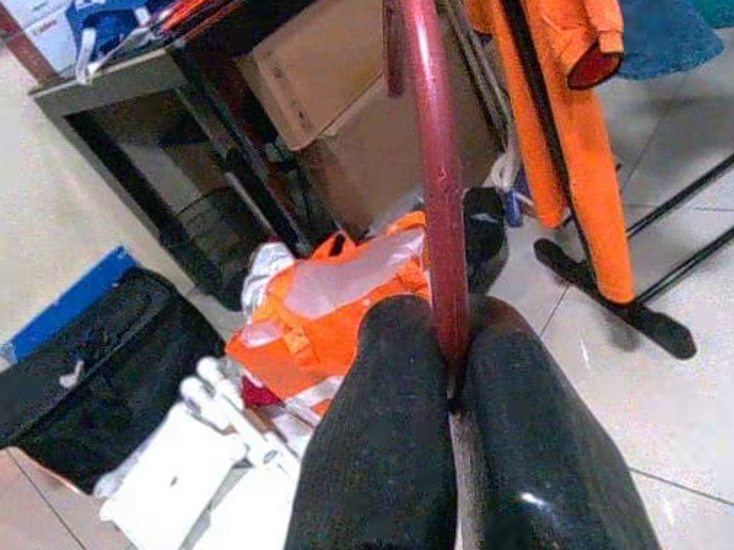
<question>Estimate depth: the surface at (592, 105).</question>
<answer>65.2 centimeters</answer>
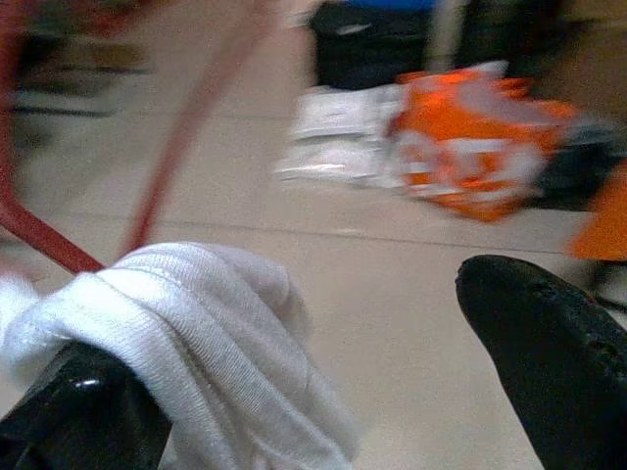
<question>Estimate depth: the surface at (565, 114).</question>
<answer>80.9 centimeters</answer>
